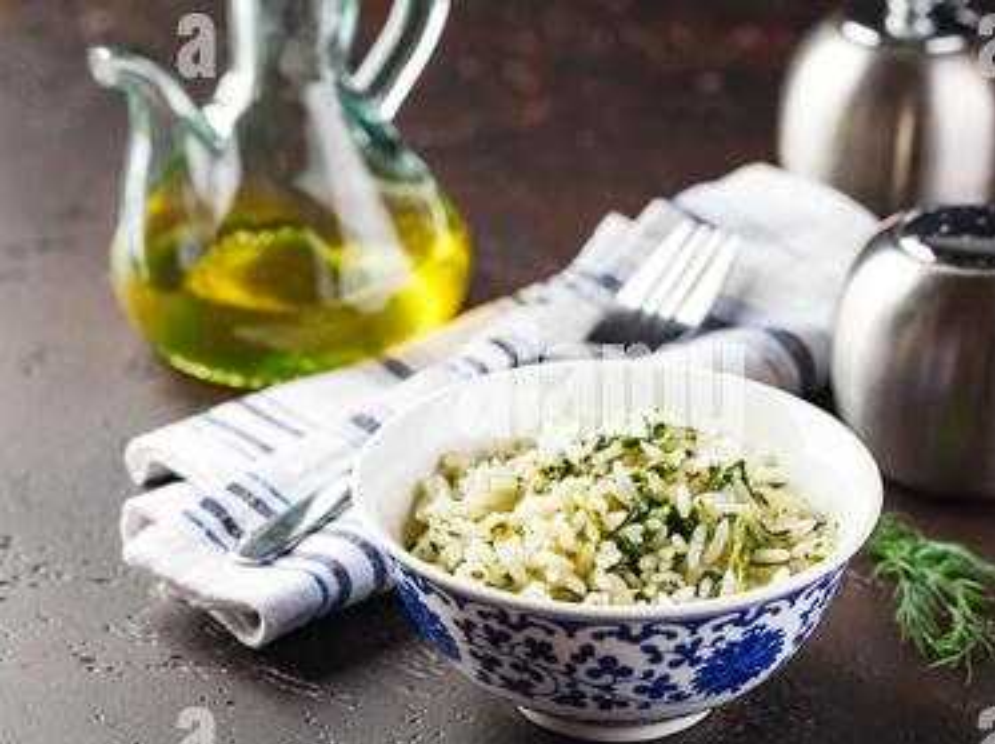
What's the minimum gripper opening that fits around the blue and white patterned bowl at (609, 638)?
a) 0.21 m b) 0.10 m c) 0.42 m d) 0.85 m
b
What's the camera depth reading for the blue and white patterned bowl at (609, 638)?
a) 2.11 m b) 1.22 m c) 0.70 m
c
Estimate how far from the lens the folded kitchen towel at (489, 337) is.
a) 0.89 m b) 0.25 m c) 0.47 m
a
